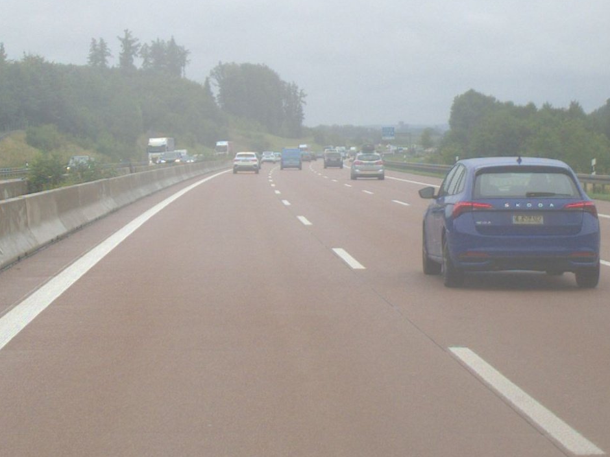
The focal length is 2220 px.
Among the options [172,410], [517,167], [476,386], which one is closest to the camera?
[172,410]

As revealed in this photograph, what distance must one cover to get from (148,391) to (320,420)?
1682mm

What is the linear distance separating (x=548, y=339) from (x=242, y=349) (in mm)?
2796

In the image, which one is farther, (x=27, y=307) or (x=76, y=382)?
(x=27, y=307)

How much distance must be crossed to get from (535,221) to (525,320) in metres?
2.66

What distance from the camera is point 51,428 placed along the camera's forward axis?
12.4 metres

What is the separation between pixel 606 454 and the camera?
1149cm

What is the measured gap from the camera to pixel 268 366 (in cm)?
1606

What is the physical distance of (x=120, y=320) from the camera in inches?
789

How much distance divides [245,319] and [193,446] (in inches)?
341

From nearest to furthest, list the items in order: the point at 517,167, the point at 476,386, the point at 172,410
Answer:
the point at 172,410, the point at 476,386, the point at 517,167

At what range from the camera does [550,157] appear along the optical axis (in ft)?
75.1

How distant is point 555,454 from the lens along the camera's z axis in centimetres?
1141

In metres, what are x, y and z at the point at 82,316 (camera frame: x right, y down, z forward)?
(-2.08, 0.81, 20.67)

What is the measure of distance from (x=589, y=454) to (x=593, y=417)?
1656 millimetres

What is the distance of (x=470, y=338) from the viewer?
18.6 meters

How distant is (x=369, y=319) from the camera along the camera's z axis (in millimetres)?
20251

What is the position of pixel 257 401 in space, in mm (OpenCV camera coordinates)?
(-294, 1070, 13865)

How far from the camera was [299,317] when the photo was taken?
20.8 m

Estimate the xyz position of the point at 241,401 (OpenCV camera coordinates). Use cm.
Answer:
(-40, 107, 1383)

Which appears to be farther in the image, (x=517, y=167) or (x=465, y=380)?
(x=517, y=167)

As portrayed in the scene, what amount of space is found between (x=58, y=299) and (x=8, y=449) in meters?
11.5

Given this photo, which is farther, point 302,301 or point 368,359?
point 302,301
